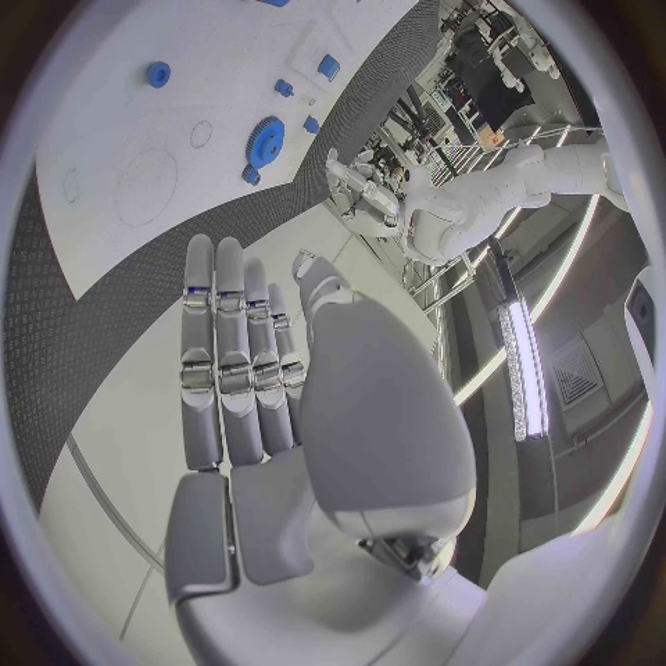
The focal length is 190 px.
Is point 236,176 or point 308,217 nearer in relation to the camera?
point 236,176

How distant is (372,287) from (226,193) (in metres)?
1.249

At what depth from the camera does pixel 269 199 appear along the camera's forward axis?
300 millimetres

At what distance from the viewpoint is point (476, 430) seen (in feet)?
6.328

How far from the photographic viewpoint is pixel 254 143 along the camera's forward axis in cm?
15.3

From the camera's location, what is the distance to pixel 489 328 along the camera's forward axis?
2339mm

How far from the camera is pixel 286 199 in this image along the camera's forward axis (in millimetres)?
361

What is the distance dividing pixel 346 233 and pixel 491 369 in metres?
1.551

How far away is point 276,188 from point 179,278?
0.663 ft

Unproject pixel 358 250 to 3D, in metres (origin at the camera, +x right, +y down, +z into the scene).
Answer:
(0.236, -0.475, 1.286)

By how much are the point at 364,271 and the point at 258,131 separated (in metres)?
1.226

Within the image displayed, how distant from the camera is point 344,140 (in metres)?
0.373

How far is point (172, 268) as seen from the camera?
0.611 ft

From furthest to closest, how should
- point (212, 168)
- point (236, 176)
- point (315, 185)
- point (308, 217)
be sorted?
point (308, 217), point (315, 185), point (236, 176), point (212, 168)

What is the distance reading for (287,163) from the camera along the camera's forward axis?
25.6cm

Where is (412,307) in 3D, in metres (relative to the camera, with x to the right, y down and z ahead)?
(0.747, -0.179, 1.511)

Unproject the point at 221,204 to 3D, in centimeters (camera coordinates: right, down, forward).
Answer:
(-13.1, -12.9, 19.4)

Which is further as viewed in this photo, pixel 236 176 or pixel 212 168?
pixel 236 176

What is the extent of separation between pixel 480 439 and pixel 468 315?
1685 mm

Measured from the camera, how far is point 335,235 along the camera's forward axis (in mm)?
1208

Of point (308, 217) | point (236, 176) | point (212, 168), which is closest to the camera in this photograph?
point (212, 168)

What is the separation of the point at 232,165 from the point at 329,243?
3.584 feet
